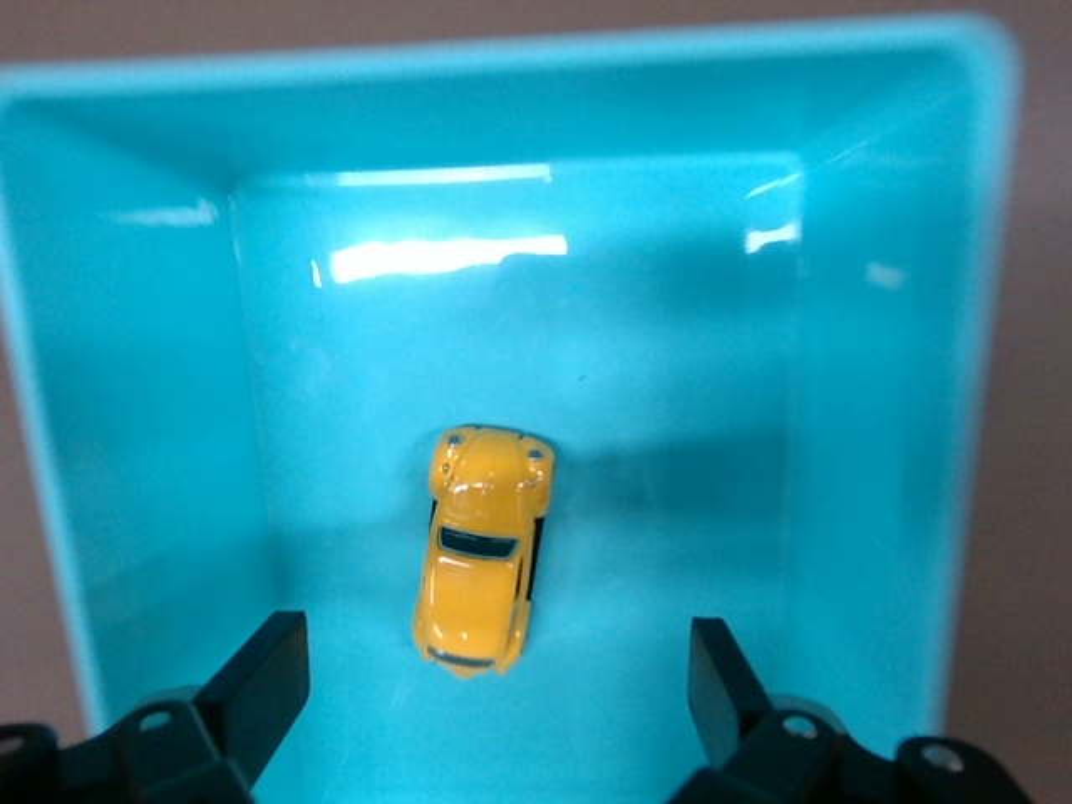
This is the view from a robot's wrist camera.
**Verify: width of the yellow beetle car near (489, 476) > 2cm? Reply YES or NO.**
YES

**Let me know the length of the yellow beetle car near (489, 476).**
It measures roughly 10.4cm.

